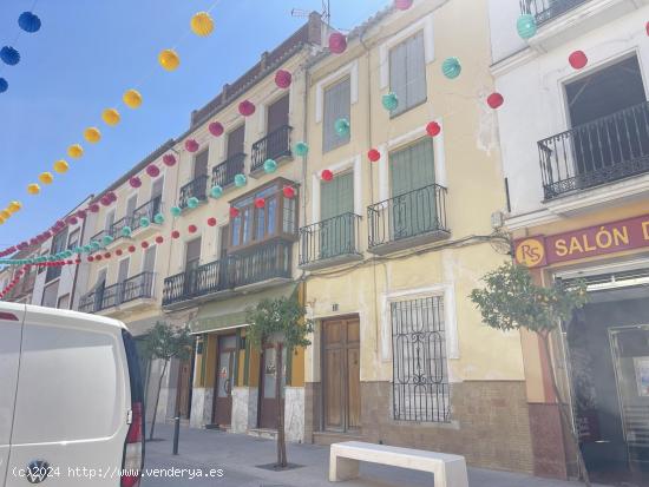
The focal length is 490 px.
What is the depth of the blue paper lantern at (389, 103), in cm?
759.0
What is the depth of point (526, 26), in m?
6.570
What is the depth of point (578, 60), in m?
6.160
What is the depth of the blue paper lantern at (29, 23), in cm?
565.2
